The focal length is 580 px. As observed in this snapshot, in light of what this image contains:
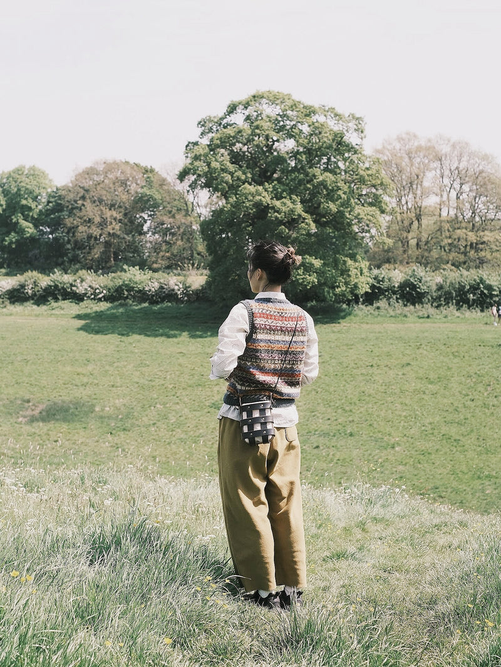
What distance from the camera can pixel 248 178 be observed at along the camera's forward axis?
25.1 m

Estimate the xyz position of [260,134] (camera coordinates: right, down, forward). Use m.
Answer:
(0.46, -8.86, 25.92)

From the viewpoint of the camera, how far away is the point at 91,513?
3.87 metres

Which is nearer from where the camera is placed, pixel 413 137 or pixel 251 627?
pixel 251 627

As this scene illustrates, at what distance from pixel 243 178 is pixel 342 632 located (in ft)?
77.3

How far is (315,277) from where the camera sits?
949 inches

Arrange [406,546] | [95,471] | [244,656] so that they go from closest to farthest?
[244,656] → [406,546] → [95,471]

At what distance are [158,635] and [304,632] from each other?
668 mm

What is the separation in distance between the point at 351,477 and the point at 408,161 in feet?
117

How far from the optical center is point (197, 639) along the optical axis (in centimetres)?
263

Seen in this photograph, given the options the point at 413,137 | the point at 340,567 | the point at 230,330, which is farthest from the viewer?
the point at 413,137

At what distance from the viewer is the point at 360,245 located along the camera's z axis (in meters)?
27.0

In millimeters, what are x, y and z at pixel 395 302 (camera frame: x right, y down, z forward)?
(6993, -1480, 28016)

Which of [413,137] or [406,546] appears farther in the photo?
[413,137]

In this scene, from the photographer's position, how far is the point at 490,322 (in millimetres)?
25500

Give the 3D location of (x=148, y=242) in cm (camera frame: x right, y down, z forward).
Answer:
(-845, -754, 4825)

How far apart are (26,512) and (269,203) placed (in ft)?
70.0

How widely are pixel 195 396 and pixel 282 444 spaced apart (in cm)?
1406

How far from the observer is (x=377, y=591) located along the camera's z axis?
11.4 feet

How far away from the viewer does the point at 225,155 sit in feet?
85.1

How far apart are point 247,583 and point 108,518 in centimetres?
108

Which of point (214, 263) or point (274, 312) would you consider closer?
point (274, 312)

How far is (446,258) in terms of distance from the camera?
39.1 metres
